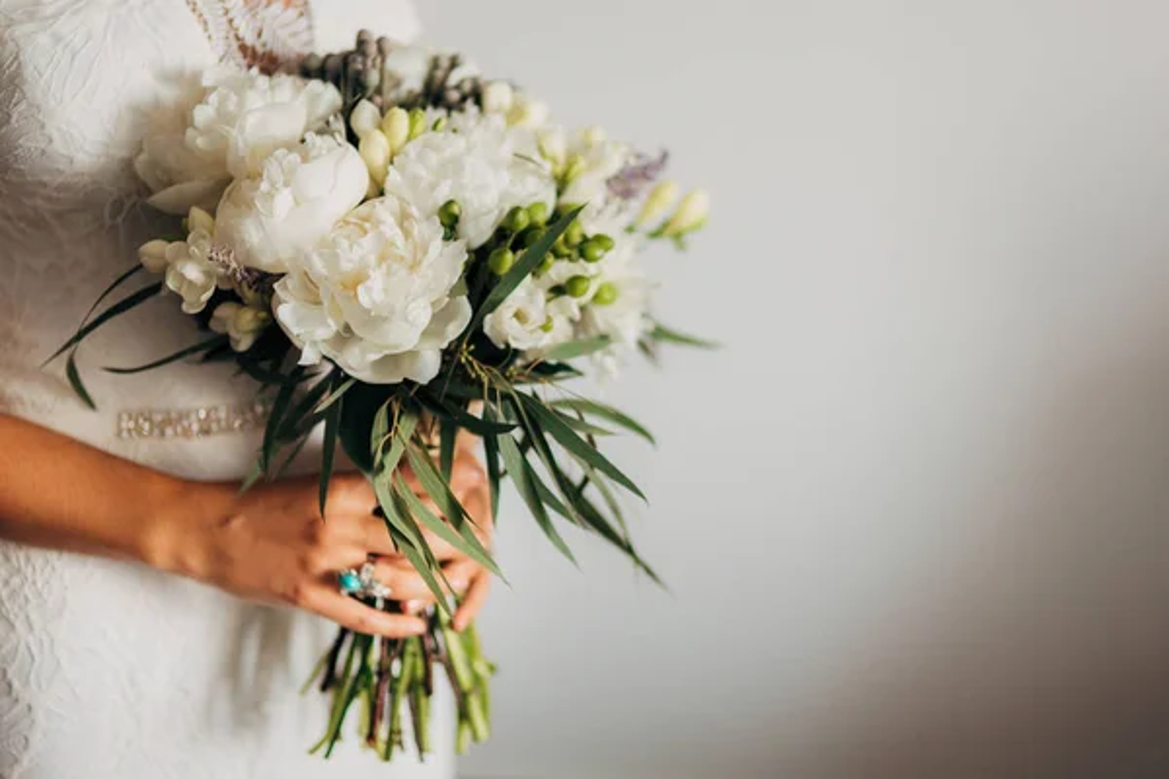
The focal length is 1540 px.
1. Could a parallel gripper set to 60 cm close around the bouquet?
yes
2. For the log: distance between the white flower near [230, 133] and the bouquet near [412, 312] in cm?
10.7 cm
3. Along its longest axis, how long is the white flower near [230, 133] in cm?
8.2 cm
